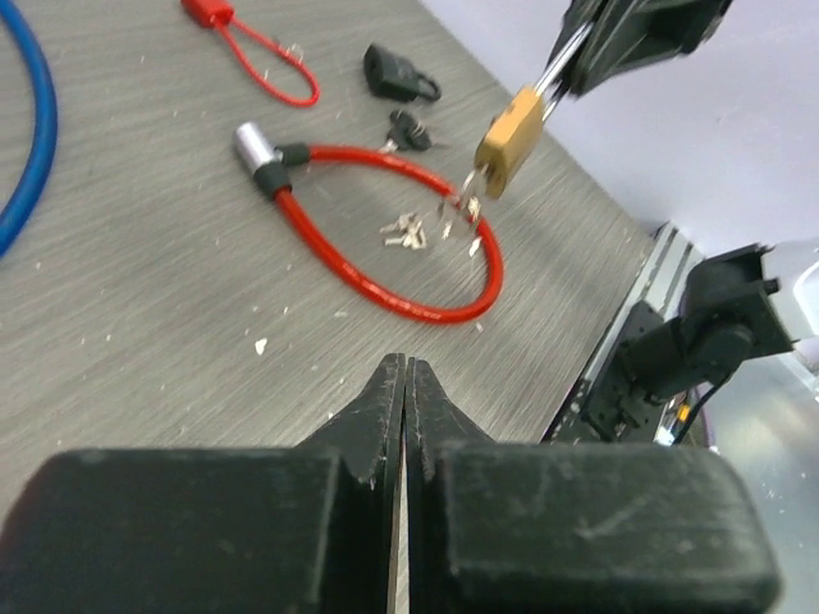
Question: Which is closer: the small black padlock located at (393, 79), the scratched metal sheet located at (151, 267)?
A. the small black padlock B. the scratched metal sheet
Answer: B

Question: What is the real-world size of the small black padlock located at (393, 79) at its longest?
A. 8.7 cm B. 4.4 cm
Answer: A

